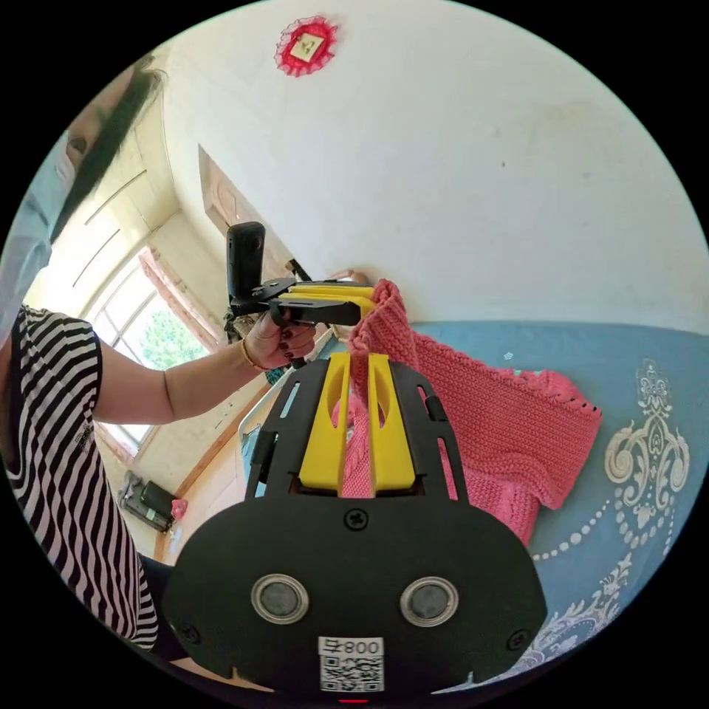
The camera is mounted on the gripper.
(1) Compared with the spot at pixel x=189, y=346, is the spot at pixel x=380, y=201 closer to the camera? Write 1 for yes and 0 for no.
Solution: 1
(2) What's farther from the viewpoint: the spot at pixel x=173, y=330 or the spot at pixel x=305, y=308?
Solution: the spot at pixel x=173, y=330
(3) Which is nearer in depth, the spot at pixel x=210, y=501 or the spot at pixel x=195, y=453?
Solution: the spot at pixel x=210, y=501
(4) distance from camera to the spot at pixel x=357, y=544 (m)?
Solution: 0.04 m
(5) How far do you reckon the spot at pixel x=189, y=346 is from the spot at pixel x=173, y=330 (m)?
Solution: 0.35 m
